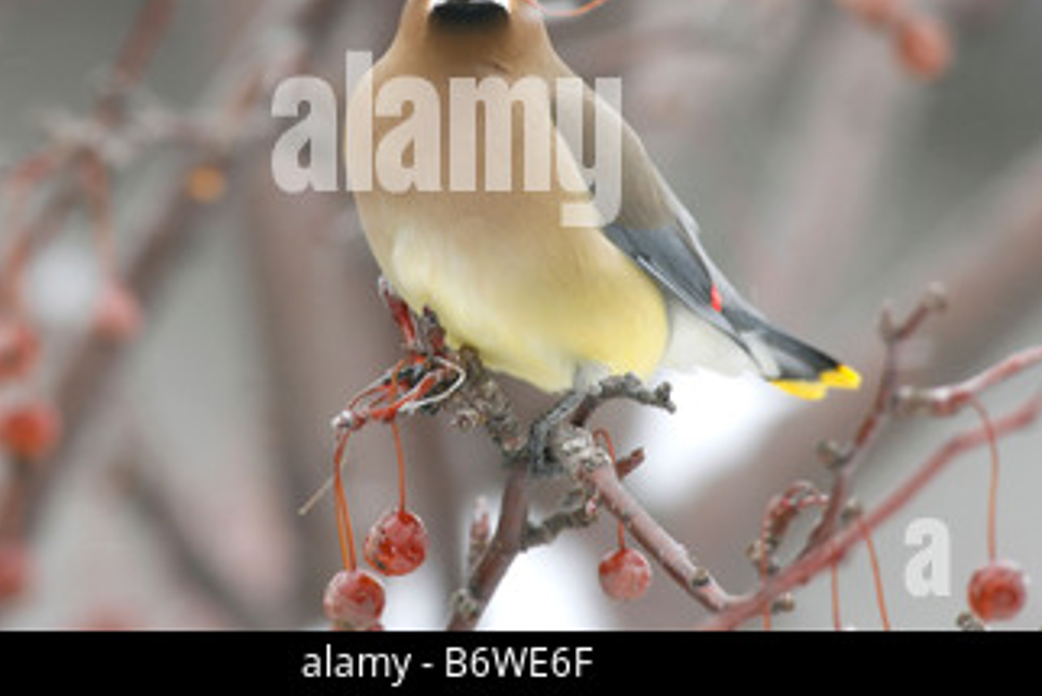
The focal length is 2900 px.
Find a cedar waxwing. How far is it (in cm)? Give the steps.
Position in the image: (522, 218)
Edges: (399, 30), (794, 393)
Size in the image = √((794 - 399)² + (393 - 30)²) = 536 px
True size ≈ 10.8 cm
Depth = focal length × true size / size in the image = 2900 × 10.8 / 536 = 58.4 cm
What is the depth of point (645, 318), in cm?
60.2
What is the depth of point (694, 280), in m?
0.591
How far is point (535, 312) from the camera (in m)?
0.596
